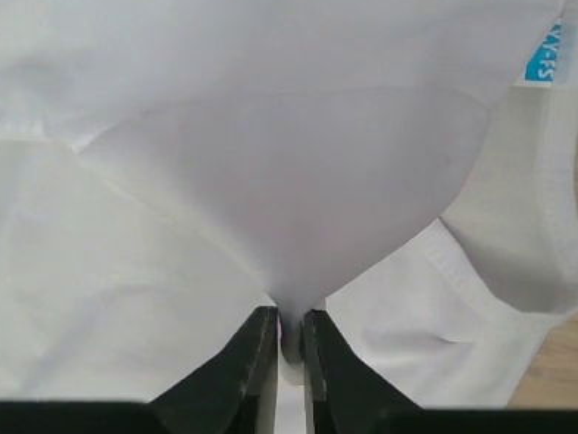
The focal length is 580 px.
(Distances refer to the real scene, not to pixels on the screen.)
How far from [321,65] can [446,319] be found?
123 mm

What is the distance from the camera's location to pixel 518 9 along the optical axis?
0.209 meters

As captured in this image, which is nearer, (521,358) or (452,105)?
(452,105)

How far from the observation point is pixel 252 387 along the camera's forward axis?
0.094 meters

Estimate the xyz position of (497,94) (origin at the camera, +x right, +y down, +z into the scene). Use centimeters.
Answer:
(8.0, -4.6, 22.1)

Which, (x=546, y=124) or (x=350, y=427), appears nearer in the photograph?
(x=350, y=427)

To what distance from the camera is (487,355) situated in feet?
0.835

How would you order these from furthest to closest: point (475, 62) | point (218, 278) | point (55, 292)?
point (55, 292) > point (218, 278) > point (475, 62)

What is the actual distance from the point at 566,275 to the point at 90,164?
0.218 meters

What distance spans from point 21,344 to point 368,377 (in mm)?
296

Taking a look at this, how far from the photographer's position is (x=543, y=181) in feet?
0.746

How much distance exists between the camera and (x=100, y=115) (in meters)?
0.267

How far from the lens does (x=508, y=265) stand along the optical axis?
241 mm

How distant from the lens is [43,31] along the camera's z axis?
266 mm

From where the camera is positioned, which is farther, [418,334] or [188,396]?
[418,334]

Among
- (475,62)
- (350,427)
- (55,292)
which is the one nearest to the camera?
(350,427)

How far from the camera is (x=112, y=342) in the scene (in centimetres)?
31.3

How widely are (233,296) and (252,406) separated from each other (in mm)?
193

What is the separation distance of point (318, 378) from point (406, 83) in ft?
0.512

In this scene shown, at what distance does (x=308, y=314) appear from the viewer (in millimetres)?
139

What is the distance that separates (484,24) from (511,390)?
6.23 inches

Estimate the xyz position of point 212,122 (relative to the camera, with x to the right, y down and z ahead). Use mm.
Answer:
(-32, -40, 247)

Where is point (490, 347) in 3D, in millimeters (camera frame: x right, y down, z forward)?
(90, 59, 253)
